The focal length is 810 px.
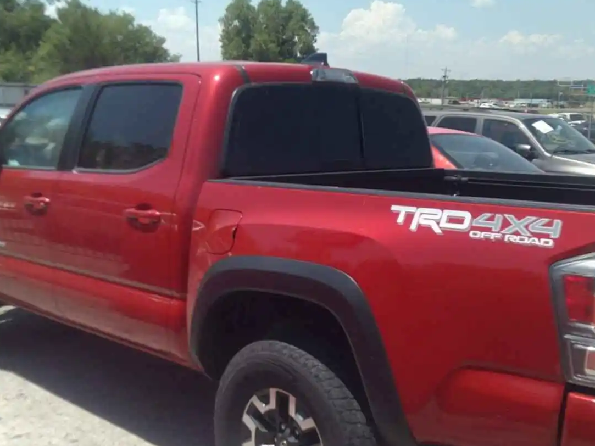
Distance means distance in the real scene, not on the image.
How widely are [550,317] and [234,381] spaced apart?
1.49m

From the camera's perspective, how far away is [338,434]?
3025mm

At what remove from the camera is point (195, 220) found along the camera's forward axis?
146 inches

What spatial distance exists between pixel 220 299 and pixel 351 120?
147 cm

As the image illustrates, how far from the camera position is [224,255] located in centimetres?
349

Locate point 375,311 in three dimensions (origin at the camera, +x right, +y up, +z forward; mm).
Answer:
(281, -319, 2900)

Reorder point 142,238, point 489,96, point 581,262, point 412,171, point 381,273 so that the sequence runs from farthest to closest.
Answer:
1. point 489,96
2. point 412,171
3. point 142,238
4. point 381,273
5. point 581,262

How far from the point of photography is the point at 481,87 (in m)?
55.8

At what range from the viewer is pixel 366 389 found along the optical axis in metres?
2.96

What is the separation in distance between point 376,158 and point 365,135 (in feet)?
0.51

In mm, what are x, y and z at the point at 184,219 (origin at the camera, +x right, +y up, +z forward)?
(-515, 16, 3755)

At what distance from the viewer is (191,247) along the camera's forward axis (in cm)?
372

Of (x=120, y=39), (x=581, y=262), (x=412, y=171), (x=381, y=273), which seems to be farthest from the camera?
(x=120, y=39)

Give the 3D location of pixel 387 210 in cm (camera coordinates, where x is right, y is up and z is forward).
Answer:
(33, 4, 294)

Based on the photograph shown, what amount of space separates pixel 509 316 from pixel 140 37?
7527 cm

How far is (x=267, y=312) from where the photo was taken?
365cm

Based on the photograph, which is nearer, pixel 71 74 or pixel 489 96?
pixel 71 74

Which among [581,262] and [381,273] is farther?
[381,273]

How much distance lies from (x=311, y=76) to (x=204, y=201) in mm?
1021

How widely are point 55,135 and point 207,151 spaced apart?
1433mm

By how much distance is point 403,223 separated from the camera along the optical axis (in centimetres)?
286

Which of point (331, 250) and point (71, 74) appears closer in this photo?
point (331, 250)

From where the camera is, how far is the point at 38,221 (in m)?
4.75
